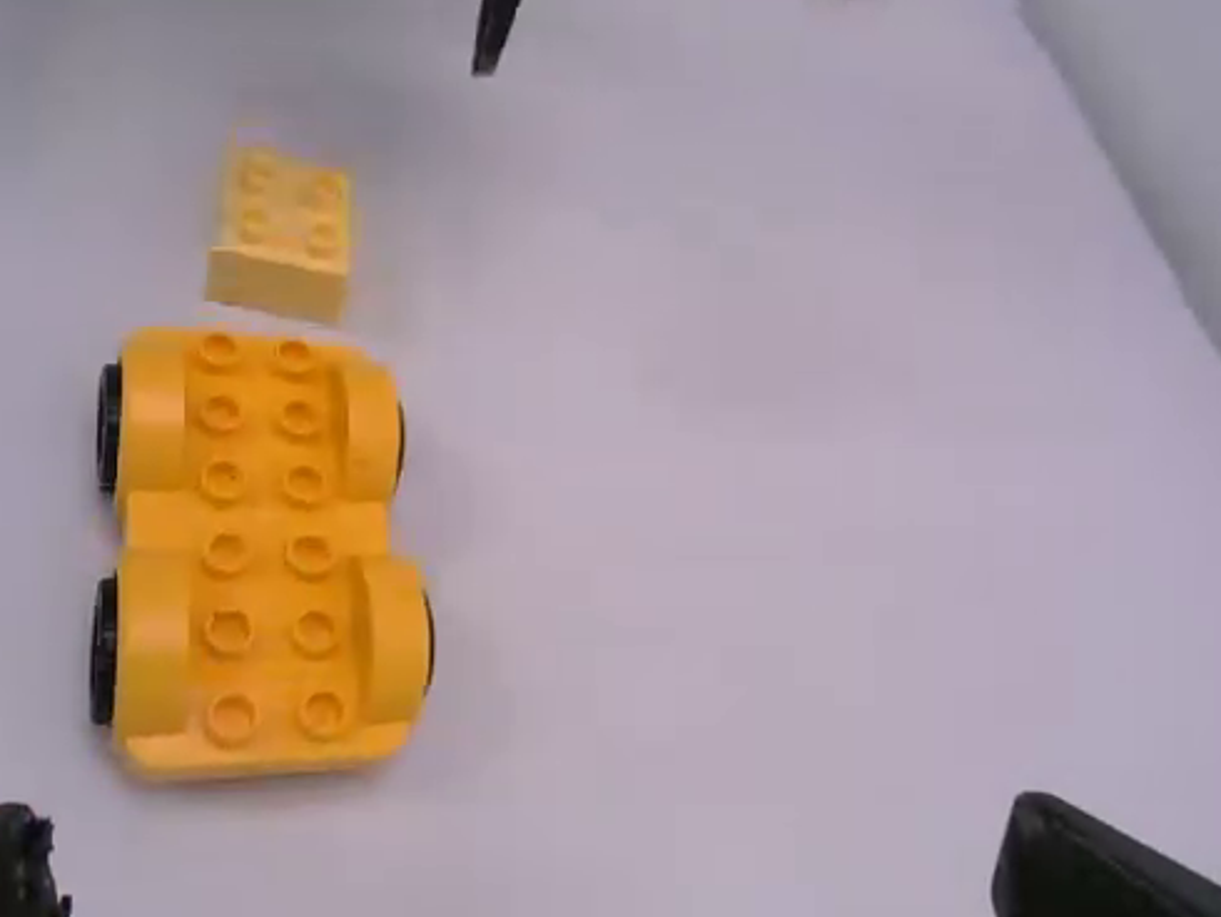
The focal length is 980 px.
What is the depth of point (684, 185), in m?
0.347
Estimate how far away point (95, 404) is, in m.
0.218
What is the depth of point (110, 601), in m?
0.176
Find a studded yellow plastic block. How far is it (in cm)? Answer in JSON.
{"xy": [280, 250], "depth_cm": 23.5}
